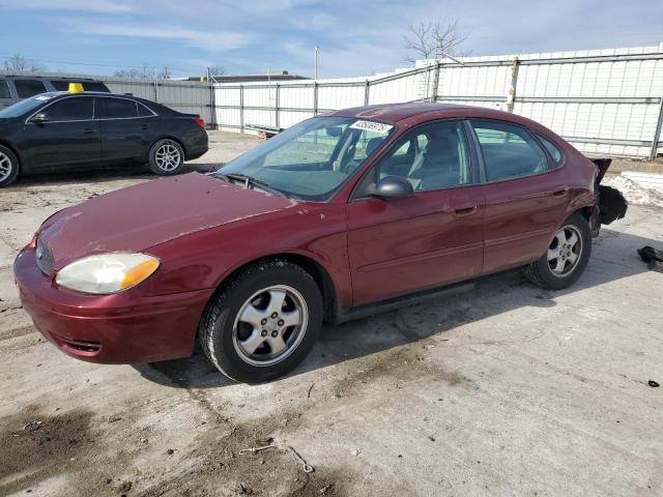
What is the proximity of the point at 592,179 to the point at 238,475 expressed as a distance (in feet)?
13.1

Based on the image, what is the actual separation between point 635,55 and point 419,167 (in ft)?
34.3

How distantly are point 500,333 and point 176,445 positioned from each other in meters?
2.40

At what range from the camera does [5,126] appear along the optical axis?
317 inches

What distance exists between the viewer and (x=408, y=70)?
1553 centimetres

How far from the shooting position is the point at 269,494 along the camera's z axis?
219cm

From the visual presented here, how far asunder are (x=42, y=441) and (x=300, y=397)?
4.28 feet

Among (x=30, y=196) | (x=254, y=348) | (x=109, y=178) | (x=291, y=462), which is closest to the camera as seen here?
(x=291, y=462)

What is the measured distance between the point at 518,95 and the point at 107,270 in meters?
12.8

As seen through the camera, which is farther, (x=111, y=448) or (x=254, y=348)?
(x=254, y=348)

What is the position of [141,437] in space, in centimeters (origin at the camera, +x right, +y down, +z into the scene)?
(-94, 94, 254)

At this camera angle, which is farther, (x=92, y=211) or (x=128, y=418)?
(x=92, y=211)

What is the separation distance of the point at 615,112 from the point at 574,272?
895 centimetres

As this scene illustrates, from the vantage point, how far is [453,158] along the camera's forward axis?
12.3 feet

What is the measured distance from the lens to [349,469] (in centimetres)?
235

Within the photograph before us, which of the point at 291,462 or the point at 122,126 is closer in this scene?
the point at 291,462

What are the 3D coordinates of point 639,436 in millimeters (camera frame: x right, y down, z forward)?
(1590, 970, 2645)

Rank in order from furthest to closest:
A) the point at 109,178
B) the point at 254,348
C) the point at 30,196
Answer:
the point at 109,178, the point at 30,196, the point at 254,348

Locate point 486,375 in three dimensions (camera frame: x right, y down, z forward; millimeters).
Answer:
(965, 791, 3193)

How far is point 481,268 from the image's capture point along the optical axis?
3914mm

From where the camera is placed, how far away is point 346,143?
12.1ft

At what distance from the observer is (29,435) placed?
254cm

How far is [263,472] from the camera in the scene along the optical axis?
7.58ft
